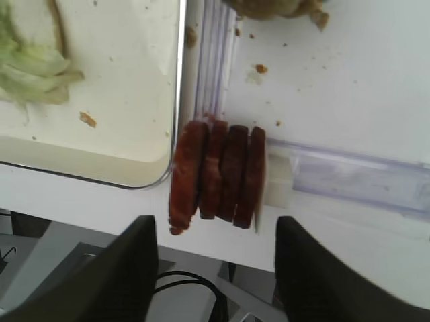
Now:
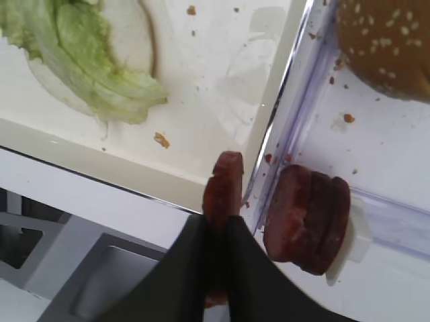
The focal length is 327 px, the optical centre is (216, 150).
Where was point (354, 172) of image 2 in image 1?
[277, 124]
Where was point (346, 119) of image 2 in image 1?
[259, 70]
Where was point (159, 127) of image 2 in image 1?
[83, 106]
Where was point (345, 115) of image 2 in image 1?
[257, 66]
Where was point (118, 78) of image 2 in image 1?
[22, 55]
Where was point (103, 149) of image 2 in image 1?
[34, 138]
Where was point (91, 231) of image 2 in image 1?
[66, 242]
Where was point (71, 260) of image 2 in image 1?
[46, 272]
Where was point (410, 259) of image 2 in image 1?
[350, 207]
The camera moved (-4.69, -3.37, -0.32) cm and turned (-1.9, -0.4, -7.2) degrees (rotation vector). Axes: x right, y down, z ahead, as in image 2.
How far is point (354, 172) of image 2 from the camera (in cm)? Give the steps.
Match in image 1: (277, 124)
Lens distortion: small
With the camera's turn undone = (277, 124) rotated by (1.9, 0.4, 7.2) degrees = (283, 121)
Parallax in x = 283 - 354 = -71 px
Pixels from centre = 283 - 216 = 67 px
Depth = (focal length × move right - pixels from centre × move ahead) / parallax = (327 × (-4.69) - 67 × (-0.32)) / (-71) = (-1533.63 - (-21.44)) / (-71) = -1512.19 / (-71) = 21.3 cm
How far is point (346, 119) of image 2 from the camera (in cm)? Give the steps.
Match in image 1: (259, 70)
Lens distortion: small
With the camera's turn undone = (259, 70) rotated by (1.9, 0.4, 7.2) degrees = (272, 65)
Parallax in x = 272 - 346 = -74 px
Pixels from centre = 272 - 216 = 56 px
Depth = (focal length × move right - pixels from centre × move ahead) / parallax = (327 × (-4.69) - 56 × (-0.32)) / (-74) = (-1533.63 - (-17.92)) / (-74) = -1515.71 / (-74) = 20.5 cm
